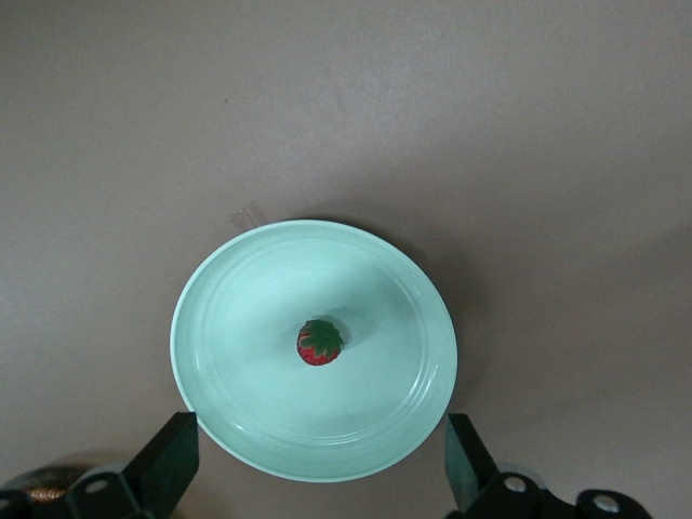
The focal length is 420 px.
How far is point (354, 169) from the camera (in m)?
0.28
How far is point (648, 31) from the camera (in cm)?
24.4
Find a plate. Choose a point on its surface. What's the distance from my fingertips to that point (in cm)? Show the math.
Where the fingertips would meet: pixel (323, 422), depth: about 16.4 cm
Plate: pixel (340, 421), depth: about 31.6 cm
Ahead = object depth - fingertip depth = 31.6 - 16.4 = 15.2 cm
Right of the fingertips: about 0.3 cm
Down from the fingertips: about 5.6 cm
Straight-line distance = sqrt(ahead^2 + right^2 + down^2) = sqrt(15.2^2 + 0.3^2 + 5.6^2) = 16.2 cm
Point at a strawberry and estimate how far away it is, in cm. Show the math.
Location: (320, 341)
Opposite edges: (297, 342), (342, 342)
Size in the image = 342 - 297 = 45 px
Real size: about 3.1 cm
Distance = focal length * real size / size in the image = 420 * 3.1 / 45 = 28.9 cm
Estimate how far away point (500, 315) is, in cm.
29.4
